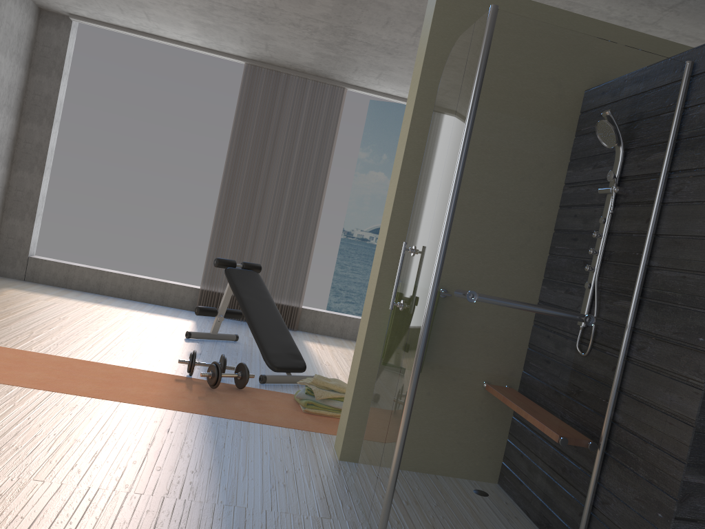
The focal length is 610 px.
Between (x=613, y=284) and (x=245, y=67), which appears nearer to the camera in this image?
(x=613, y=284)

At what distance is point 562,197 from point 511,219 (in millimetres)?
220

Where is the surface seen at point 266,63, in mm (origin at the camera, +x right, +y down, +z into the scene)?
(-909, -2129, 6478)

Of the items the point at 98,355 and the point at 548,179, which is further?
the point at 98,355

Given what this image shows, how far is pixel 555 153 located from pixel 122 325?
4126 millimetres

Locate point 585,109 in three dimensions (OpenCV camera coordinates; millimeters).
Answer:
(885, -587, 2317)

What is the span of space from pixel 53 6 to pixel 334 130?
3034mm

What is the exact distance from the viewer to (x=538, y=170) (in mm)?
2306

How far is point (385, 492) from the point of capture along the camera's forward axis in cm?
232

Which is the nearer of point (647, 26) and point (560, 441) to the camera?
point (560, 441)

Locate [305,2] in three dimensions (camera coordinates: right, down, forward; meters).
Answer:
(-0.35, -1.93, 4.50)

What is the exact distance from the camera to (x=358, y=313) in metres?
37.6

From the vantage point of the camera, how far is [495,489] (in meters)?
2.37

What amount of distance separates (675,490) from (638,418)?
12.1 inches

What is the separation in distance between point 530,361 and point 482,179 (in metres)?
0.73

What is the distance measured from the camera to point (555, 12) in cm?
315

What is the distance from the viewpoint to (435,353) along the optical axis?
2.30 metres

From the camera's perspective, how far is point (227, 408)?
11.8ft

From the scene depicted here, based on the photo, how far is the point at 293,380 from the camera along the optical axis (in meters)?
4.44

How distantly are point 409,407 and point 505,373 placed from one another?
0.39 meters

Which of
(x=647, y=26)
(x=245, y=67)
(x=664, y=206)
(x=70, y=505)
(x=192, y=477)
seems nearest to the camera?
(x=70, y=505)

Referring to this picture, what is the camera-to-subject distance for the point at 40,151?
248 inches

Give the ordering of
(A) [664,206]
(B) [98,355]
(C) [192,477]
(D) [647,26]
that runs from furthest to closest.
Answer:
(B) [98,355], (D) [647,26], (C) [192,477], (A) [664,206]
